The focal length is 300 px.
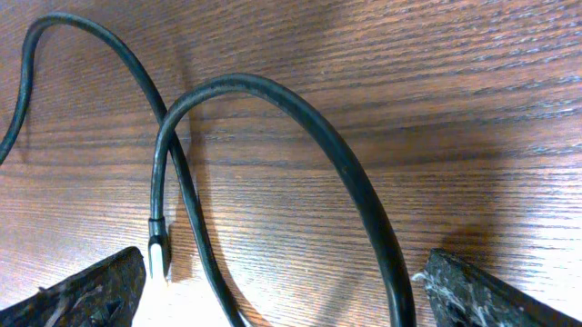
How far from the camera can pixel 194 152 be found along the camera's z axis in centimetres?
13.9

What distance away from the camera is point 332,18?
0.103m

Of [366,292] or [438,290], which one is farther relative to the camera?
[366,292]

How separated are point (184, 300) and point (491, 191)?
148 millimetres

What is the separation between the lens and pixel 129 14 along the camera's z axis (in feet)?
0.486

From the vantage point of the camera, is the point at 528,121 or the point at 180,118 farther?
the point at 180,118

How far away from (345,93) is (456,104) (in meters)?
0.035

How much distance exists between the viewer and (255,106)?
0.397 feet

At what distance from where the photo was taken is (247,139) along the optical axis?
125 millimetres

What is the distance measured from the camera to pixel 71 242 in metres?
0.198

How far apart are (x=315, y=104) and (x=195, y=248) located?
0.092m

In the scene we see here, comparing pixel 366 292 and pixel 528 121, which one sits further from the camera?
pixel 366 292

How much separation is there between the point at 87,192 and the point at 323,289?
15.7 centimetres

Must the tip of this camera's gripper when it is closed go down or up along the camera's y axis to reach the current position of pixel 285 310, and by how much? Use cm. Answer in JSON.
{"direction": "down", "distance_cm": 2.9}

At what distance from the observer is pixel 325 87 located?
10.7 centimetres

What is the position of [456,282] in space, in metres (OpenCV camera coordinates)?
(0.046, 0.033, 0.080)

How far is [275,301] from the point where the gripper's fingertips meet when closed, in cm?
4.2

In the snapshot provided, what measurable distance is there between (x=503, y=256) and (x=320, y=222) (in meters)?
0.059

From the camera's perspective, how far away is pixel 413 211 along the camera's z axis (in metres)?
0.098

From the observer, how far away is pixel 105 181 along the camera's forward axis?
17.3cm

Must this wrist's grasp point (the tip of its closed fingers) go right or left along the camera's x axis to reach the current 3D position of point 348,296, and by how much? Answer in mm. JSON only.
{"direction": "right", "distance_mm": 23}

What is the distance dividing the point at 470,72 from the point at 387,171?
0.039m

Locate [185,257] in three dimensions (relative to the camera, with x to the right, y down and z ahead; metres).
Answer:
(-0.052, 0.049, 0.150)

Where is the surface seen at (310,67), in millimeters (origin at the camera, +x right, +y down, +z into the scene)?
(8, -35, 109)

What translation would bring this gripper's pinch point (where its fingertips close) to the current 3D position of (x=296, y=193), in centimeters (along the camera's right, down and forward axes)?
(0.4, -2.2, 2.3)
